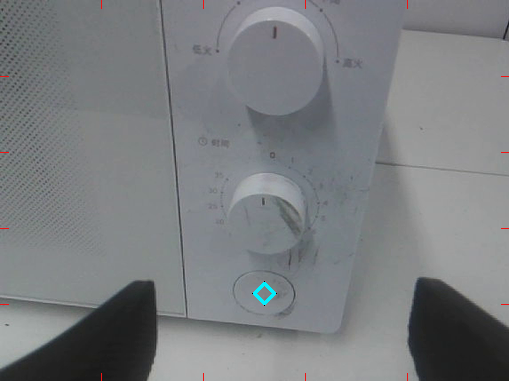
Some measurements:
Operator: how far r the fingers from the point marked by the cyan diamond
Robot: 13.9 cm
